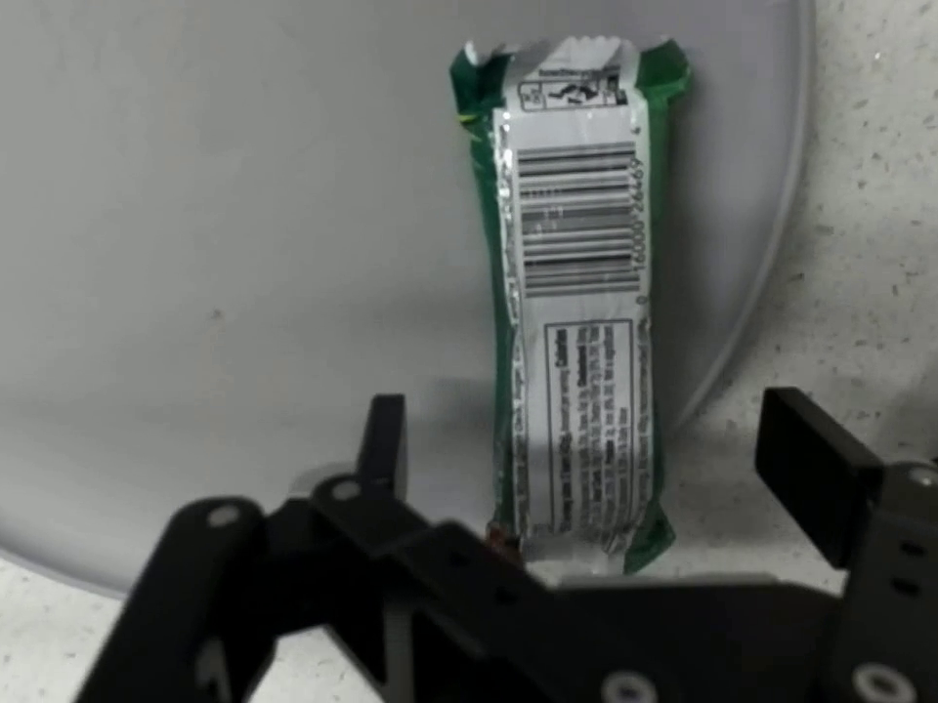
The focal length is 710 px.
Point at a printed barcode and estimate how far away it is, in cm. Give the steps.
Location: (576, 203)
Edges: (575, 145), (580, 293)
Apparent size = sqrt((580 - 575)^2 + (293 - 145)^2) = 148 px
Actual size: about 3.1 cm
Depth = focal length * actual size / apparent size = 710 * 3.1 / 148 = 14.9 cm
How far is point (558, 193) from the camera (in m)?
0.15
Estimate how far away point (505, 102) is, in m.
0.15
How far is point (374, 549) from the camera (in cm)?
9.8
